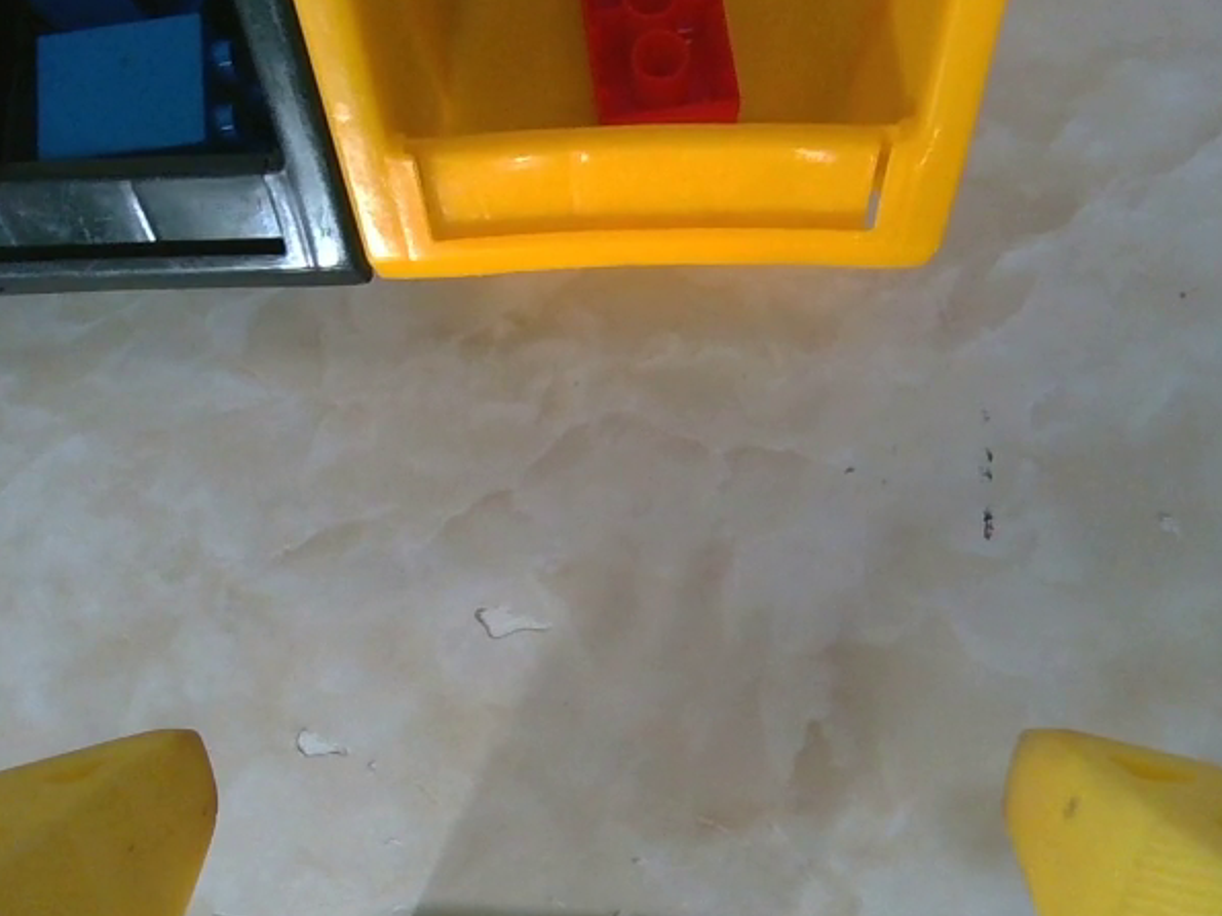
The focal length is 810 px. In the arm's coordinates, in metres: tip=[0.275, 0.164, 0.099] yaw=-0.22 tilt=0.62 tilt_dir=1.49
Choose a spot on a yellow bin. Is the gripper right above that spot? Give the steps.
Yellow bin: pixel (647, 181)
Where the gripper would land: (646, 687)
Gap right in the picture ≈ 0.003 m
Gap up in the picture ≈ 0.100 m
Picture right, in the arm's axes = (cos(yaw), sin(yaw)) = (cos(-0.22), sin(-0.22)) = (0.976, -0.218)
Picture up, in the arm's axes = (-sin(yaw), cos(yaw)) = (0.218, 0.976)
Move = gap right × picture right + gap up × picture up = 0.003 × (0.976, -0.218) + 0.100 × (0.218, 0.976) = (0.025, 0.097) m
New position = tip + move = (0.275, 0.164) + (0.025, 0.097) = (0.300, 0.261) m
Distance to move = √(0.025² + 0.097²) = 0.100 m
Lined up (within 0.02 m)? 0.100 ≥ 0.02, so no
